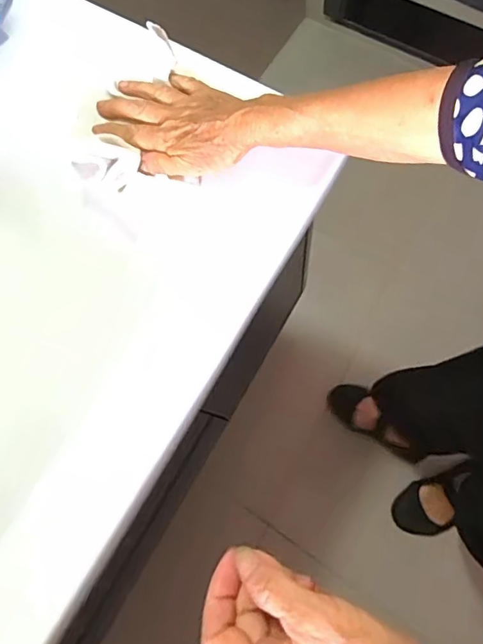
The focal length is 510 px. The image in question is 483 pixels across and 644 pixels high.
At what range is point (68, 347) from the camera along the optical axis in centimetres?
63.9

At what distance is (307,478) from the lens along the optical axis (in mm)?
1163

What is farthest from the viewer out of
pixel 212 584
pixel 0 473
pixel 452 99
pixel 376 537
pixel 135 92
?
pixel 376 537

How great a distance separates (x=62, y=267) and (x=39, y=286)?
3.2cm

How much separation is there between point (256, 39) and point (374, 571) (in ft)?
4.767

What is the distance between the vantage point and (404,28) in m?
1.367

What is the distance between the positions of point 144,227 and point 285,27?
1.213m

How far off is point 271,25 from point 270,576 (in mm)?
1580

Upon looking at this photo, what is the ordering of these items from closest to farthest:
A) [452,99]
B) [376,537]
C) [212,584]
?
[452,99] → [212,584] → [376,537]

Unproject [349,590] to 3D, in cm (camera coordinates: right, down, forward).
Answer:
(21.0, 47.0, 110.4)

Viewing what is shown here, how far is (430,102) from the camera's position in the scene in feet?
0.996

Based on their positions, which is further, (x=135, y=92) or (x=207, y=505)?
(x=207, y=505)

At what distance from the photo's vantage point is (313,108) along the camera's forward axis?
347 mm

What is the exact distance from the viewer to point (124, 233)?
0.628 meters

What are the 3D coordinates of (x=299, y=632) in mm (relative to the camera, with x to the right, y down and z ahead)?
(32, 149, 311)

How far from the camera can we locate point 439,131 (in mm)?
311

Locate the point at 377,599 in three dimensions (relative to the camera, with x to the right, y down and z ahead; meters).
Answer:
(0.258, 0.481, 1.093)

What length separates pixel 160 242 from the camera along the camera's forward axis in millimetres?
652

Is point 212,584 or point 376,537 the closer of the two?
point 212,584

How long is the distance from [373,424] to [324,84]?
95.8 centimetres

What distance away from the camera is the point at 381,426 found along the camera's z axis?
1072 mm

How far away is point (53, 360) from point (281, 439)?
0.650m
